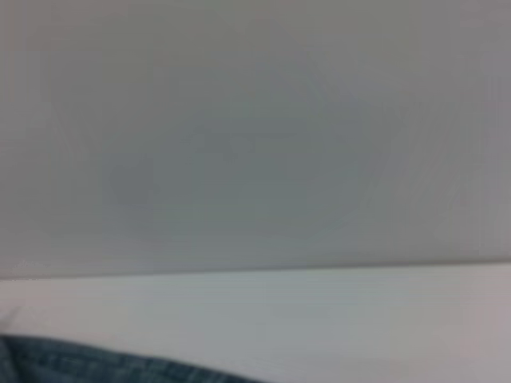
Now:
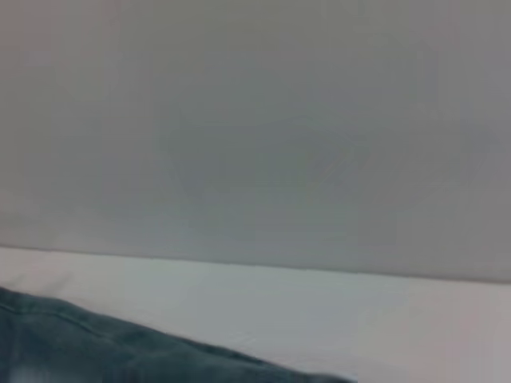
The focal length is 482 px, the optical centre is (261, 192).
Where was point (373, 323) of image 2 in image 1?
[302, 312]
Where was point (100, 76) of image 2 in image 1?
[28, 115]
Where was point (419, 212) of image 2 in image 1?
[332, 208]
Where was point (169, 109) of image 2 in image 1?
[96, 139]
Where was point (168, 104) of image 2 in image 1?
[95, 135]
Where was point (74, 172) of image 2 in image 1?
[22, 204]
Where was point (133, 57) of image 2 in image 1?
[54, 96]
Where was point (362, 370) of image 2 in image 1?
[292, 356]
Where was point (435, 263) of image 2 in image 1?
[354, 250]
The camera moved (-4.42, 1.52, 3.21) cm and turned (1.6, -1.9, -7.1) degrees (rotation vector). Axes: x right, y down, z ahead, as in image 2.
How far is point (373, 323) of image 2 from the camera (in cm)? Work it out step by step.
Same point in image 1: (302, 312)
Lens distortion: small
Corrected for the turn = (302, 312) rotated by (-1.6, 1.9, 7.1) degrees = (302, 332)
Shift in x = 302 - 373 = -71 px
Pixels from centre = 302 - 261 = 41 px
Depth = (focal length × move right - pixels from centre × move ahead) / shift = (482 × (-4.42) - 41 × 3.21) / (-71) = (-2130.44 - 131.61) / (-71) = -2262.05 / (-71) = 31.9 cm
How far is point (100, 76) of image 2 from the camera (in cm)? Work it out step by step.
Same point in image 1: (28, 115)
Lens distortion: small
Corrected for the turn = (28, 115) rotated by (-1.6, 1.9, 7.1) degrees = (59, 103)
Shift in x = 59 - 100 = -41 px
Pixels from centre = 59 - 261 = -202 px
Depth = (focal length × move right - pixels from centre × move ahead) / shift = (482 × (-4.42) - (-202) × 3.21) / (-41) = (-2130.44 - (-648.42)) / (-41) = -1482.02 / (-41) = 36.1 cm
